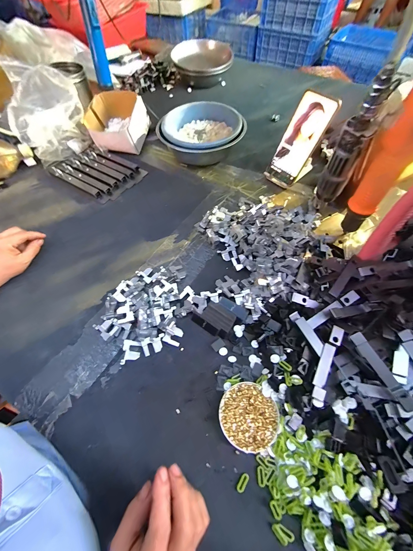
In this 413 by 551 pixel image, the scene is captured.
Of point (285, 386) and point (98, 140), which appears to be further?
point (98, 140)

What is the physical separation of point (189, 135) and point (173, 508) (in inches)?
28.58

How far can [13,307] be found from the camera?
1.261 feet

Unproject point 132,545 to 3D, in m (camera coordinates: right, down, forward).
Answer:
(-0.067, 0.244, 0.198)

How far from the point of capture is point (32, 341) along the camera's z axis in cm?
35.5

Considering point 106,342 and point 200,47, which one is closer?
point 106,342

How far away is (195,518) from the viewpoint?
0.203m

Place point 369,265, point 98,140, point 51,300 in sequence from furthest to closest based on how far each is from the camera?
1. point 98,140
2. point 51,300
3. point 369,265

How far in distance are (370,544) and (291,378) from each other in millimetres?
154

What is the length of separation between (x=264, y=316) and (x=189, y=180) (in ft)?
1.287

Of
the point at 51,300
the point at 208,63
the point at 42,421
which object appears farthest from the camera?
the point at 208,63

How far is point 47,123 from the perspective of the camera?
47.9 cm

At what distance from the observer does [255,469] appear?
0.878 ft

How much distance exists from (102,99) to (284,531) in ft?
3.079

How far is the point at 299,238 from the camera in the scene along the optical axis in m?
0.392

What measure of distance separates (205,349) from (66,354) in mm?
216

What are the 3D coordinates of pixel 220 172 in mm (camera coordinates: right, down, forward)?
(37, -265, 567)

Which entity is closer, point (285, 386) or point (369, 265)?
point (285, 386)

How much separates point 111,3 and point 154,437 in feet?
4.689

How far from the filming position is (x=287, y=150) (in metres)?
0.481

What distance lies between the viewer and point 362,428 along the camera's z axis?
0.275 m

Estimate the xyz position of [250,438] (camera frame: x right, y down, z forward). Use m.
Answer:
(0.055, 0.204, 0.273)

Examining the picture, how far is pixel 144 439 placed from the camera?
286mm
